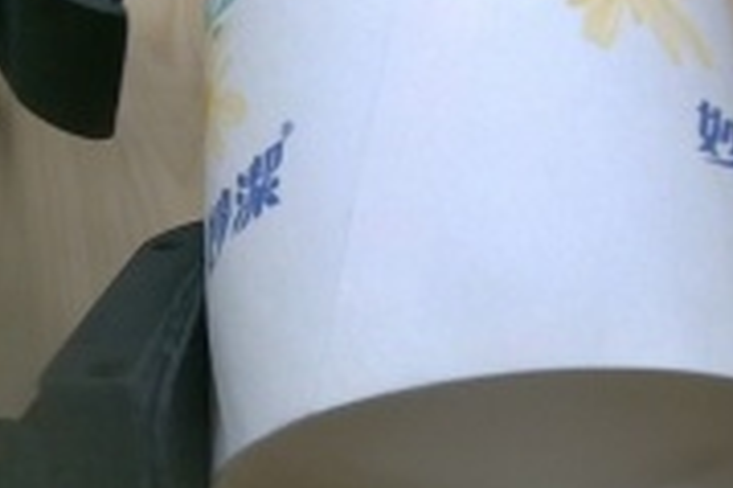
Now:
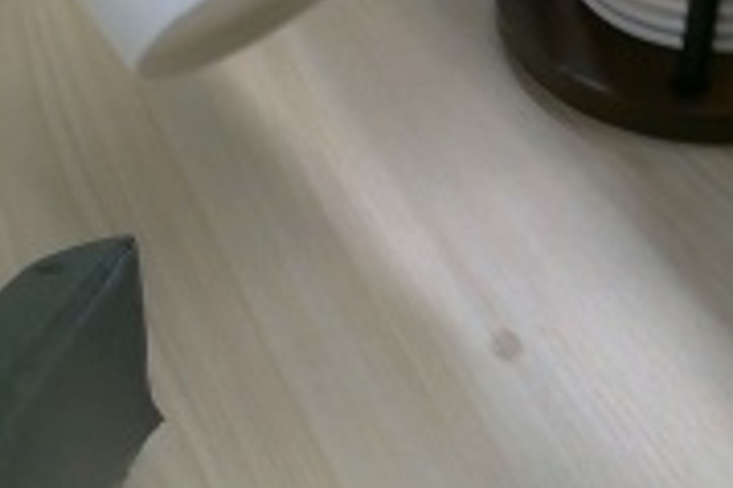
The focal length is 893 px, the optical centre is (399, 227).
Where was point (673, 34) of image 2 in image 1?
out of view
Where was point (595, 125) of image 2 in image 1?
out of view
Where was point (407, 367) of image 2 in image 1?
out of view
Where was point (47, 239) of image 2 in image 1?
hidden
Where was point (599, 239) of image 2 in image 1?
out of view
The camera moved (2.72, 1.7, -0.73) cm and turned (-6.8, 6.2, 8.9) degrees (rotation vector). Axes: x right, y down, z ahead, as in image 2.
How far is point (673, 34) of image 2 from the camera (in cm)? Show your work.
Same point in image 1: out of view, so can't triangulate
Depth by eye ≈ 20.1 cm
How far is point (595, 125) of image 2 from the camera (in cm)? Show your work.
Same point in image 1: out of view, so can't triangulate
Depth by eye ≈ 21.1 cm
